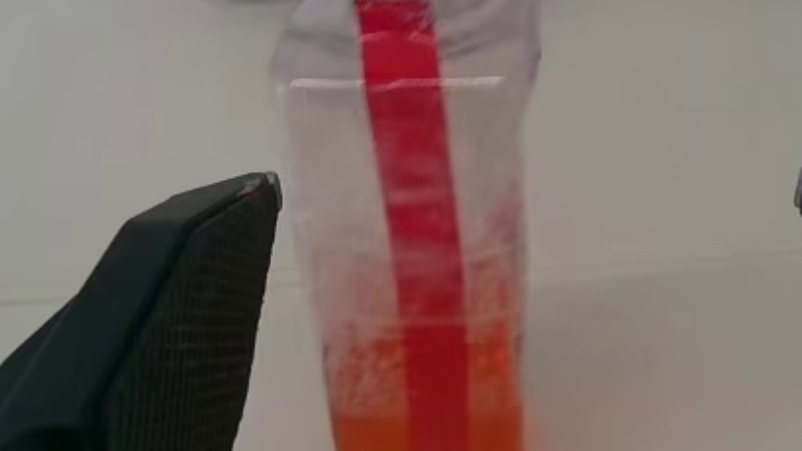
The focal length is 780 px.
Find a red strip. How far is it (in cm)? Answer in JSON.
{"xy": [397, 26], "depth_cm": 11.8}
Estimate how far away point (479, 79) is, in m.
0.12
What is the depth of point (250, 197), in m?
0.10
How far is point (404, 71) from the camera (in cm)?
12.1
